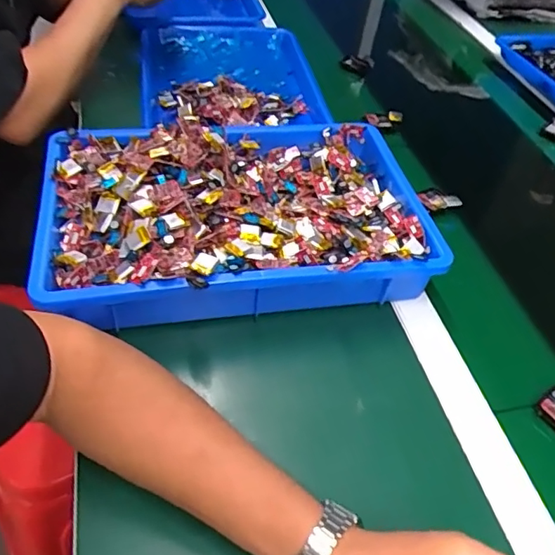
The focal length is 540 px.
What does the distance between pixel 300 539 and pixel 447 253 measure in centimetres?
29.1

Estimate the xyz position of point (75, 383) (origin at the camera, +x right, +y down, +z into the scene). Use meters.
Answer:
(-0.132, 0.069, 0.354)

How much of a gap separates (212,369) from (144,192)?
17.4cm

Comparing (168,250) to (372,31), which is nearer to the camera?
(168,250)

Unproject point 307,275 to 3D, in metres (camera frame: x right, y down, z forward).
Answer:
(0.026, -0.002, 0.466)

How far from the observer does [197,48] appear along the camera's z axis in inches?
34.42

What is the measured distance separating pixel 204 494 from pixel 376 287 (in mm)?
250

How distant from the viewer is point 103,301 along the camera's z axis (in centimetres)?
43.8

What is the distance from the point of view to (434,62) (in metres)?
1.183

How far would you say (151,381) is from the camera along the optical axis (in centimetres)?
37.1

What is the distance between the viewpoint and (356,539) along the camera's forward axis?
1.039 ft

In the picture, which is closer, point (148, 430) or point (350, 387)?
point (148, 430)

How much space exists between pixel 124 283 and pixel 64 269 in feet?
0.191

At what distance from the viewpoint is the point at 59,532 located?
0.740 metres

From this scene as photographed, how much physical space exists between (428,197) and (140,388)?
1.418 feet

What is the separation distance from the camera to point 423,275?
49.8cm

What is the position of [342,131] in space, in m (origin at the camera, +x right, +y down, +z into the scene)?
(0.076, -0.170, 0.631)

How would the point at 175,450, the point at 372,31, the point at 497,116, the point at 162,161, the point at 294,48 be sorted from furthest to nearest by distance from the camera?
the point at 497,116 > the point at 372,31 > the point at 294,48 > the point at 162,161 > the point at 175,450

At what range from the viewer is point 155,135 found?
1.861 ft

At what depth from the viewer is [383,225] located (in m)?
0.538

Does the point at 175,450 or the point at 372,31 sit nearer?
the point at 175,450

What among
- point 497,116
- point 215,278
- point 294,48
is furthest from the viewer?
point 497,116

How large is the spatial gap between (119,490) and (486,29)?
1.113 m
